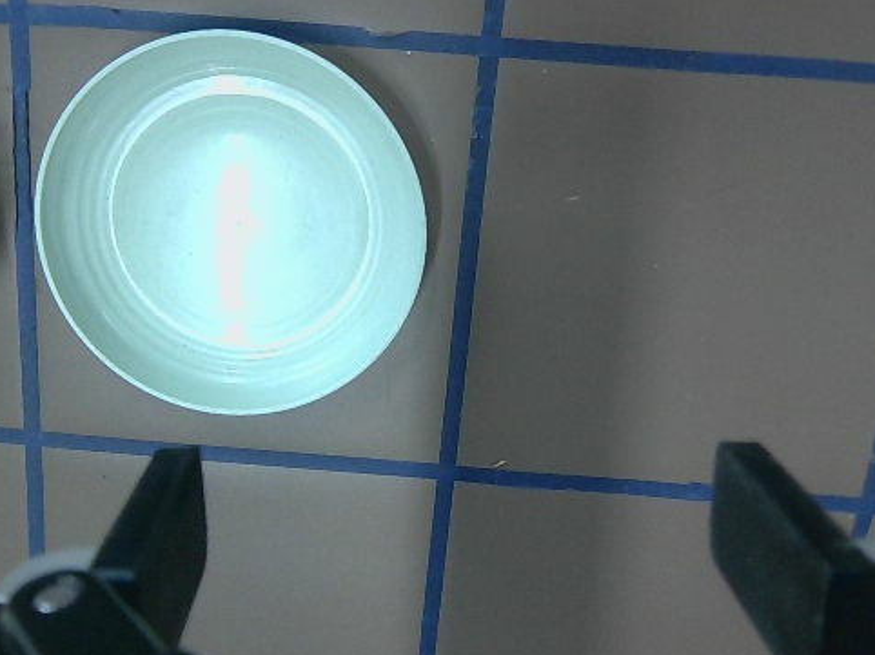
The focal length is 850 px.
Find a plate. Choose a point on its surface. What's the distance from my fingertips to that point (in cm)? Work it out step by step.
Where the fingertips would meet: at (456, 461), depth ≈ 15.9 cm
Plate: at (229, 211), depth ≈ 43.7 cm
Forward = object depth - fingertip depth = 43.7 - 15.9 = 27.8 cm
Right of the fingertips ≈ -9.7 cm
Down from the fingertips ≈ -6.1 cm
Total distance = √(forward² + right² + down²) = √(27.8² + (-9.7)² + (-6.1)²) = 30.1 cm
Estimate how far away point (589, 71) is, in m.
0.419
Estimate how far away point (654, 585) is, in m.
0.494
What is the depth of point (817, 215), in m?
0.434
